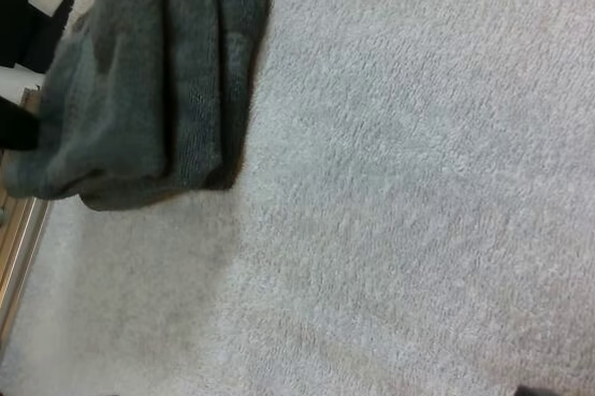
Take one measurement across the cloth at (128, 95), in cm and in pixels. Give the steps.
Actual span ~ 14.5 cm
Endpoints: (44, 82), (246, 115)
Span in the image = sqrt((246 - 44)**2 + (115 - 82)**2) = 205 px
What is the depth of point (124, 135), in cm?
39.5
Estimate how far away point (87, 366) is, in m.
0.481
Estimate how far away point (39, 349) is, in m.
0.519
